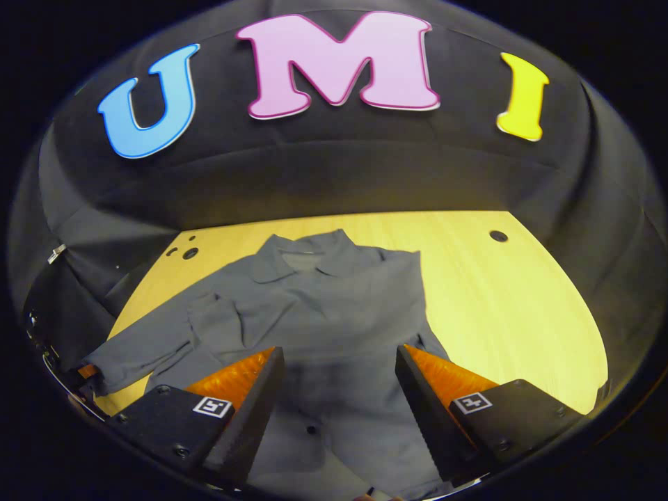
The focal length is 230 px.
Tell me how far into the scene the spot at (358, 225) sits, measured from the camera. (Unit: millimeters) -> 573mm
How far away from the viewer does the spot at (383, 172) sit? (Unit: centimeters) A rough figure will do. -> 48cm
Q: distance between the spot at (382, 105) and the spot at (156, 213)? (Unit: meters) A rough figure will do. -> 0.73m
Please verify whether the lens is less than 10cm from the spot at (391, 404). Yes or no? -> no
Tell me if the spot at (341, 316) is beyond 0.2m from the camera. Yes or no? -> yes
